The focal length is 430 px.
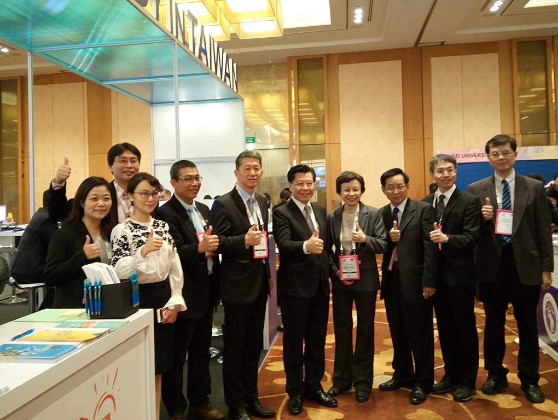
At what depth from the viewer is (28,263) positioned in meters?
2.78

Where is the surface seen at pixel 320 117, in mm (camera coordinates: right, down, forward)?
(911, -2007, 9344)

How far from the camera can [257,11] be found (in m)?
5.25

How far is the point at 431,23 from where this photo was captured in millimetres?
7676

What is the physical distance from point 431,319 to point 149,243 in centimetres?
192

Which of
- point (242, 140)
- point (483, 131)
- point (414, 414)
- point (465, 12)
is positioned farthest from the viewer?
point (483, 131)

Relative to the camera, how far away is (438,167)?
109 inches

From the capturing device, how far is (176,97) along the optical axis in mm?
3365

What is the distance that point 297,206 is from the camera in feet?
9.05

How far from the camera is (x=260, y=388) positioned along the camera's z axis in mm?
3121

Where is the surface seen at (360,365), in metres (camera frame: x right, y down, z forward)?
(0.55, 1.05, 2.89)

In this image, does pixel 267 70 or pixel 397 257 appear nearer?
pixel 397 257

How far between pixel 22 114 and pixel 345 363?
9.85 m

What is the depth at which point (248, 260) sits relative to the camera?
8.27 ft

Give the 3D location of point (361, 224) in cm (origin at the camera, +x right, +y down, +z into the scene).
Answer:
(54, 10, 283)

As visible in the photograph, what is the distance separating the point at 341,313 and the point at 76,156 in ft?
29.7

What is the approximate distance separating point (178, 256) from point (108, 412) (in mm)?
1045

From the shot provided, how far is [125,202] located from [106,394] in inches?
52.6

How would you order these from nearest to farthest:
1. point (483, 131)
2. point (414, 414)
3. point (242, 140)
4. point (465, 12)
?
1. point (414, 414)
2. point (242, 140)
3. point (465, 12)
4. point (483, 131)

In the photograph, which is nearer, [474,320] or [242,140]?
[474,320]

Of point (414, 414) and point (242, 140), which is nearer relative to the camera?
point (414, 414)

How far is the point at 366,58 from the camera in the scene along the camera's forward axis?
916 cm

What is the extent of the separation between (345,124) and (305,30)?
220 cm
